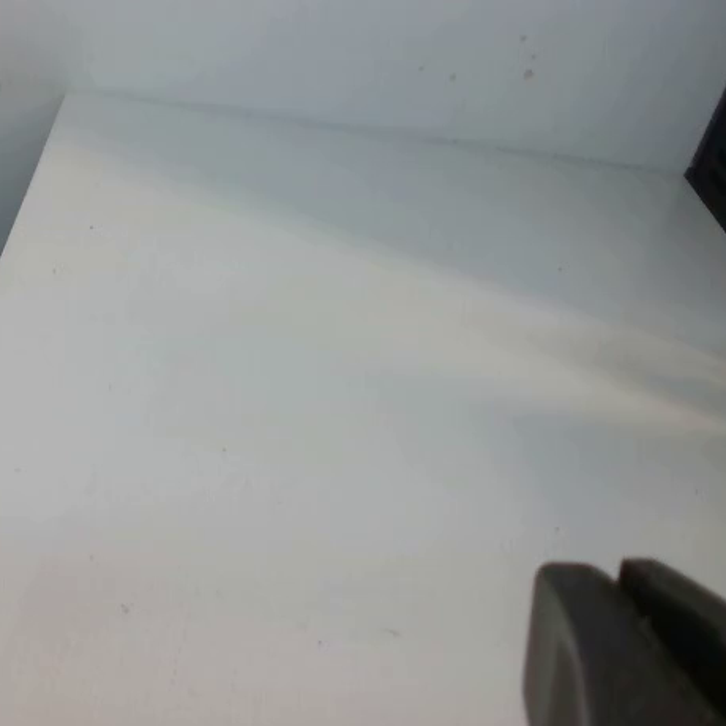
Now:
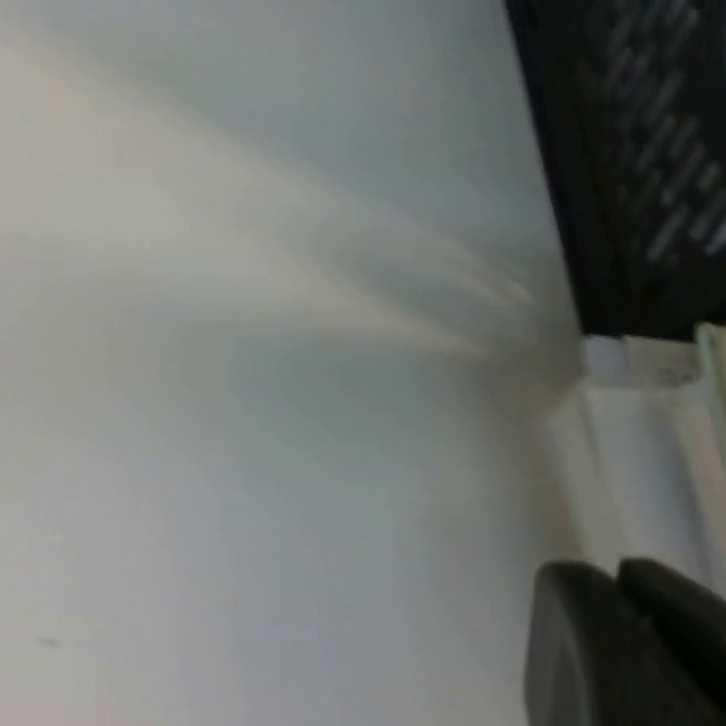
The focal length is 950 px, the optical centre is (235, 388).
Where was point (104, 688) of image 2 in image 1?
[392, 632]
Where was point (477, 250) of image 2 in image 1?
[710, 324]
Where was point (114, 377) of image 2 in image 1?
[370, 397]
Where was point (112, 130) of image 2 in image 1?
[349, 237]
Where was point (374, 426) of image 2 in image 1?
[635, 449]
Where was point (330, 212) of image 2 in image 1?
[556, 293]
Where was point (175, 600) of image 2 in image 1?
[453, 568]
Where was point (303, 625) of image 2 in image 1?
hidden
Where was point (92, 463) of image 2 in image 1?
[357, 456]
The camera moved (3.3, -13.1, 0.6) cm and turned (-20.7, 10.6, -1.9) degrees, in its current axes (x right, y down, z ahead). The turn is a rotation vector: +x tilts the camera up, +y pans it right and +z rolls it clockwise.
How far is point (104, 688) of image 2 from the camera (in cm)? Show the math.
In image 1: (392, 632)
Lens distortion: small
Corrected for the turn = (392, 632) rotated by (20.7, -10.6, 1.9) degrees = (209, 283)
Shift in y = 283 - 688 = -405 px
Pixels from centre = 283 - 388 = -105 px
Depth = (focal length · move down - pixels from centre · move ahead) / shift = (950 · (-13.1) - (-105) · 0.6) / (-405) = (-12445 - (-63)) / (-405) = -12382 / (-405) = 30.6 cm
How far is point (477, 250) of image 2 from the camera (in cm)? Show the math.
In image 1: (710, 324)
Lens distortion: small
Corrected for the turn = (710, 324) rotated by (20.7, -10.6, 1.9) degrees = (544, -14)
Shift in y = -14 - 250 = -264 px
Pixels from centre = -14 - 388 = -402 px
Depth = (focal length · move down - pixels from centre · move ahead) / shift = (950 · (-13.1) - (-402) · 0.6) / (-264) = (-12445 - (-241.2)) / (-264) = -12203.8 / (-264) = 46.2 cm
